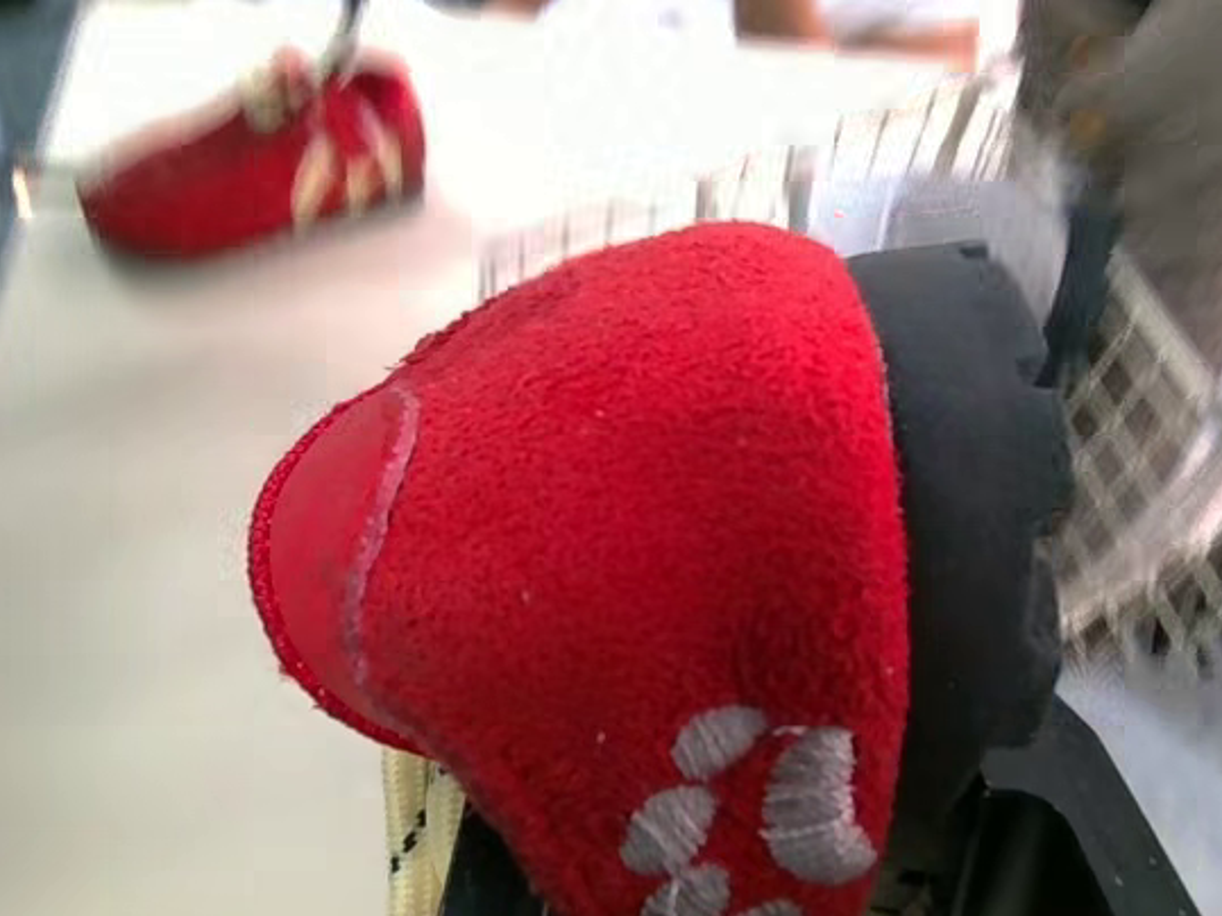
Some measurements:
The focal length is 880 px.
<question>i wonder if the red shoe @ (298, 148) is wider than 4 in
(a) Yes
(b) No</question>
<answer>b</answer>
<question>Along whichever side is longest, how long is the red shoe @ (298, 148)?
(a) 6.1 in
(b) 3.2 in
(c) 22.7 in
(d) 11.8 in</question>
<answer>a</answer>
